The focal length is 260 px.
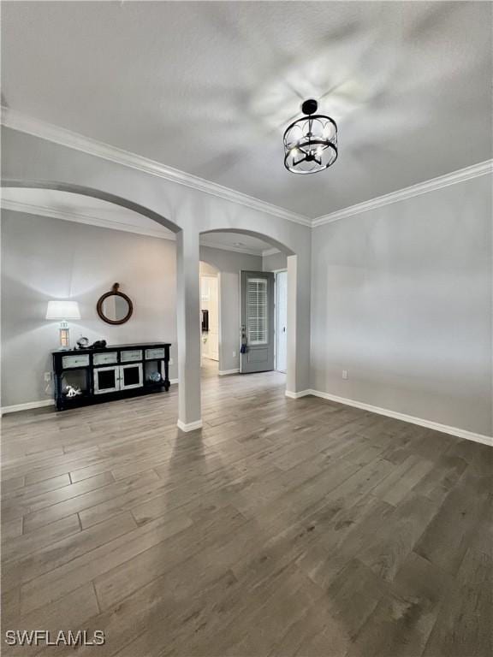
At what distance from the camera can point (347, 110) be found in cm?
194

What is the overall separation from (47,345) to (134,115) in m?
3.45

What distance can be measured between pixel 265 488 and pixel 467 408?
2.44 metres

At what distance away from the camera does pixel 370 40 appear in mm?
1463

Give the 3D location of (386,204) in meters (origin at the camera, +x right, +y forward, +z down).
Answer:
(1.82, 3.42, -1.61)

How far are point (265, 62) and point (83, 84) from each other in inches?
47.5

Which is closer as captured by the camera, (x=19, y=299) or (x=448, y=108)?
(x=448, y=108)

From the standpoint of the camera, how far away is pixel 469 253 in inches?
111

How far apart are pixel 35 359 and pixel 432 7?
204 inches

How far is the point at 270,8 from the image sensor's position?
1.32 meters

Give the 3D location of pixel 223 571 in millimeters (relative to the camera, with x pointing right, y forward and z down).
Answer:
(-122, 1410, 1303)

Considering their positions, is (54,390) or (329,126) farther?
(54,390)

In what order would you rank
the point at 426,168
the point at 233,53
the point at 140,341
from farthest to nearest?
the point at 140,341 → the point at 426,168 → the point at 233,53

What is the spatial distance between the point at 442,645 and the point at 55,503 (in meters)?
2.37

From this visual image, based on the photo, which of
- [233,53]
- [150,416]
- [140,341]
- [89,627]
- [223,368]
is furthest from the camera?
[223,368]

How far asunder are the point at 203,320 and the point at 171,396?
4.70 m

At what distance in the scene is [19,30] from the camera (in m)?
1.41

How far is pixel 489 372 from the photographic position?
2.72 metres

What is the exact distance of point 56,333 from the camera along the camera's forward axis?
4004 mm

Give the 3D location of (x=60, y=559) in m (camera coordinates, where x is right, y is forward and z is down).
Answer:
(-1.05, 1.48, 1.31)

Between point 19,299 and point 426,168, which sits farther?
point 19,299

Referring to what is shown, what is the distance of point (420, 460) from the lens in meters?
2.46

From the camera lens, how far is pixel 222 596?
128 cm
